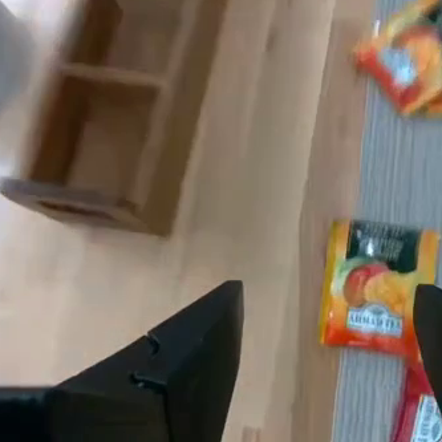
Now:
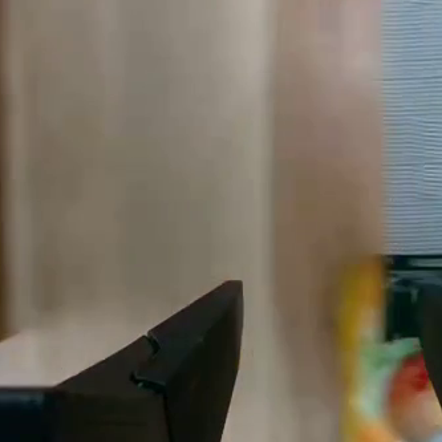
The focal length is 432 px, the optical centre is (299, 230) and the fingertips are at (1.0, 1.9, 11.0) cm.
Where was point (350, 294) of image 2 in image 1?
[333, 233]
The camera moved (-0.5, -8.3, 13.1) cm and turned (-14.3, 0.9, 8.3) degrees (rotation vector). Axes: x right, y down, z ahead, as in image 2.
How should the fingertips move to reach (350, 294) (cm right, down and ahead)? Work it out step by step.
Same point in image 1: (333, 233)
Lens distortion: small
Without the rotation = (333, 233) rotated by (14.3, -0.9, -8.3) degrees = (319, 119)
Parallax in y = 119 - 294 = -175 px
Pixels from centre = 119 - 230 = -111 px
Depth = (focal length × move down - pixels from centre × move ahead) / parallax = (432 × (-8.3) - (-111) × 13.1) / (-175) = (-3585.6 - (-1454.1)) / (-175) = -2131.5 / (-175) = 12.2 cm
Right of the camera = (x - centre x) × depth / focal length = (350 - 299) × 12.2 / 432 = 1.4 cm
Down from the camera = (y - centre y) × depth / focal length = (294 - 230) × 12.2 / 432 = 1.8 cm
From the fingertips = (right, down, depth) - fingertips = (1.4, 1.8, 12.2) - (1.0, 1.9, 11.0) = (0.4, -0.1, 1.2) cm
If I closed now, would that point be between the fingertips? maybe
